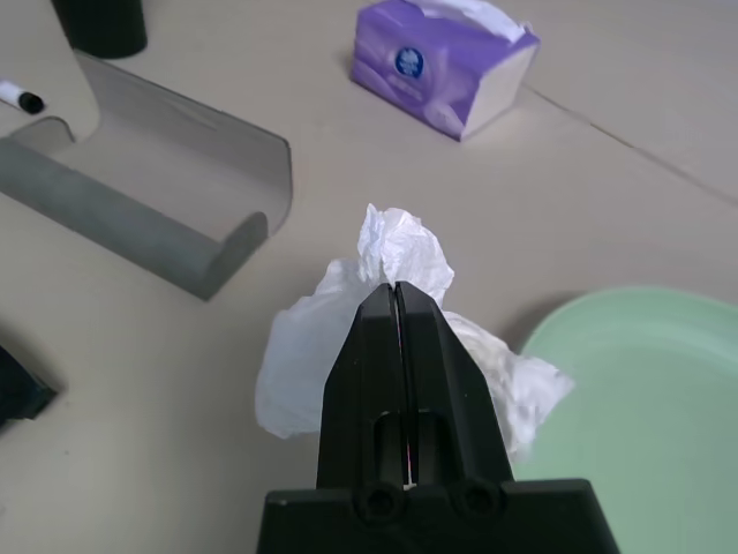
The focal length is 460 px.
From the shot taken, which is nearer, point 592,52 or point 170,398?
point 170,398

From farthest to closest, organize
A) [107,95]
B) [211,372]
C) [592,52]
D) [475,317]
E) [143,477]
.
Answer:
1. [592,52]
2. [107,95]
3. [475,317]
4. [211,372]
5. [143,477]

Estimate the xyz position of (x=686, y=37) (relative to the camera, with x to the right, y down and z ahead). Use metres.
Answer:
(0.451, -0.331, 0.625)

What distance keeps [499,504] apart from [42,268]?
10.20 inches

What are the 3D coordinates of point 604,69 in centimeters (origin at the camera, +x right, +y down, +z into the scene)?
(27.7, -23.5, 51.2)

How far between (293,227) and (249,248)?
3.5 centimetres

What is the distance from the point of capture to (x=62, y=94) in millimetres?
338

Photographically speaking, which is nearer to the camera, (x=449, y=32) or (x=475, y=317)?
(x=475, y=317)

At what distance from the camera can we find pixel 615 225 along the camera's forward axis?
32.7 centimetres

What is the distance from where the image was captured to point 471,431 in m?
0.080

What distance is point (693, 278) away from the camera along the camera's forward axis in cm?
30.1

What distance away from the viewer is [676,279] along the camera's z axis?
298 mm

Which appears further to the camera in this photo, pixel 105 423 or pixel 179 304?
pixel 179 304

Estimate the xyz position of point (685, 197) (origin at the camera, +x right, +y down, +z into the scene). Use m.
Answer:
(0.263, -0.063, 0.364)

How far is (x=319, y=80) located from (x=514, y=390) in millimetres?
341

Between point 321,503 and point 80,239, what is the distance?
0.816ft

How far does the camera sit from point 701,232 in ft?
1.105

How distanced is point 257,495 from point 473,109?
0.298m

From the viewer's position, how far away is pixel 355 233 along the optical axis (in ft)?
0.933

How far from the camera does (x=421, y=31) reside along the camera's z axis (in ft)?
1.129

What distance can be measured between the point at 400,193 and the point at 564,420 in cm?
17.7

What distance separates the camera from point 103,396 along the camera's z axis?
19.8cm

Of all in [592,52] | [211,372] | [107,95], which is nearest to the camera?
[211,372]
